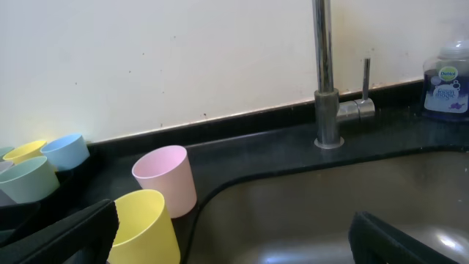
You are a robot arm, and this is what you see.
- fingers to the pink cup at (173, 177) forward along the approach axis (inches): 6.8
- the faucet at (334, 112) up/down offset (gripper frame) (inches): 2.8 down
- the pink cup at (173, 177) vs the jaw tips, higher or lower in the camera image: higher
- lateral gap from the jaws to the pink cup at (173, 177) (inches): 3.2 left
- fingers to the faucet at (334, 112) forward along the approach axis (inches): 11.0
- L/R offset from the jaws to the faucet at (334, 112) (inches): 6.0 right
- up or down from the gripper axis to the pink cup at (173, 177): down
